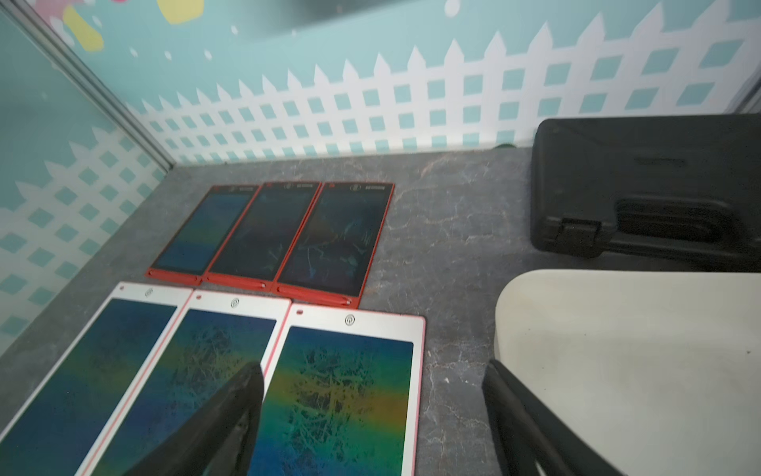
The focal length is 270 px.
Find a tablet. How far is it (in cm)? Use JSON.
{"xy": [247, 265], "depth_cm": 44.9}
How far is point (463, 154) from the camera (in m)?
0.48
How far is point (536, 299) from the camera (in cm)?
27.6
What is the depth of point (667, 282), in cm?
22.6
